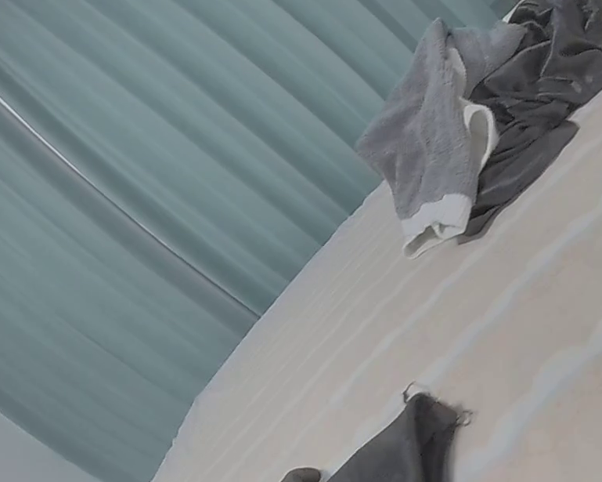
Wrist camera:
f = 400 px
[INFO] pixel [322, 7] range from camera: 1.51 metres
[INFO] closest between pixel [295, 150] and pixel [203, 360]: pixel [295, 150]
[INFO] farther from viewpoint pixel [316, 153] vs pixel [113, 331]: pixel [113, 331]
